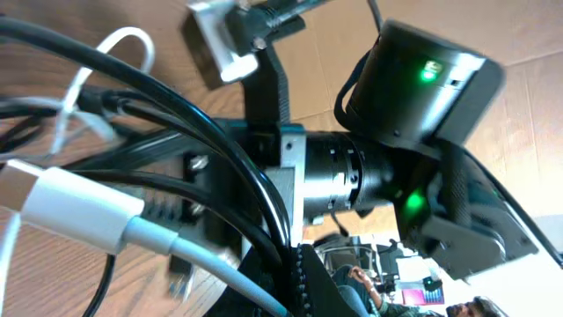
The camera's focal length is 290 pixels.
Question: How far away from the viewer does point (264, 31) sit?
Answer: Roughly 14.8 centimeters from the viewpoint.

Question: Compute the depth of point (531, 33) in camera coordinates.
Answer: Roughly 67.2 centimeters from the viewpoint.

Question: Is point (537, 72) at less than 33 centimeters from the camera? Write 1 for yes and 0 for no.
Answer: 0

